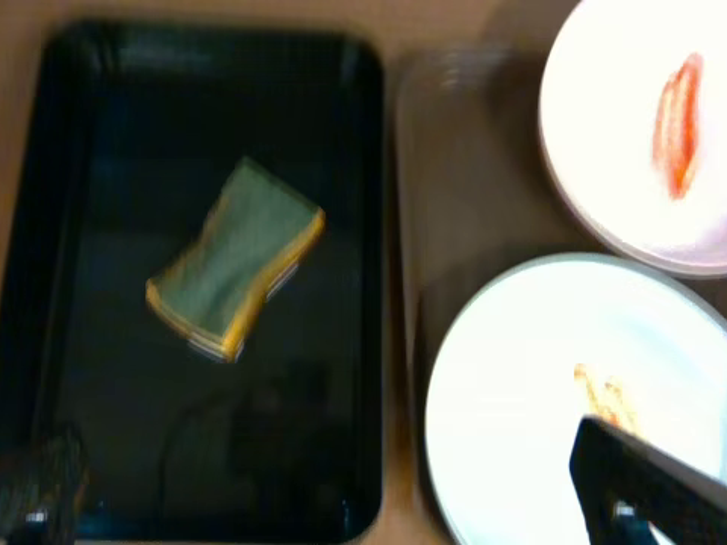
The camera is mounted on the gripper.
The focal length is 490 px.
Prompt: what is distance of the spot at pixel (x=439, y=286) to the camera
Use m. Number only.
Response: 0.29

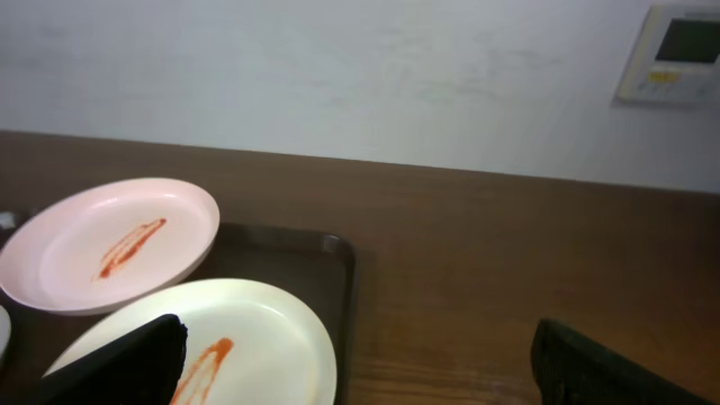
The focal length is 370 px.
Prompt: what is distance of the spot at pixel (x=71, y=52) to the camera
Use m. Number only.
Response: 0.58

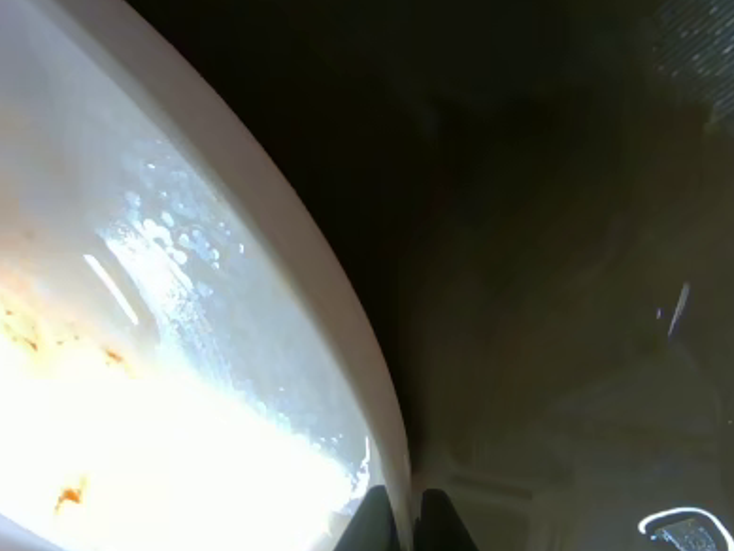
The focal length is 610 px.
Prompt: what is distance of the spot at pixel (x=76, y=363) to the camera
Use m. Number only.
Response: 0.12

